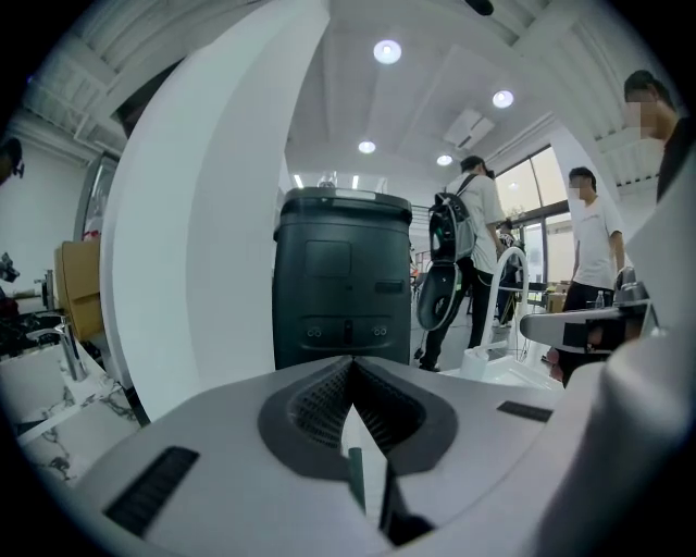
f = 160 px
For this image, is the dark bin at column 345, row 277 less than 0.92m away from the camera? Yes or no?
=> yes
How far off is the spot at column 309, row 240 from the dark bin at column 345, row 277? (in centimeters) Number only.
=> 17.3
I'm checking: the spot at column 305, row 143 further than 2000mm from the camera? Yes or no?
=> yes
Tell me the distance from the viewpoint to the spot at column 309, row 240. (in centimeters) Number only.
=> 53.3
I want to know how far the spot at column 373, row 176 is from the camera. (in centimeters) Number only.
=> 524.2
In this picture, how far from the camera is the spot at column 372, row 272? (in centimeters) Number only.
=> 56.3
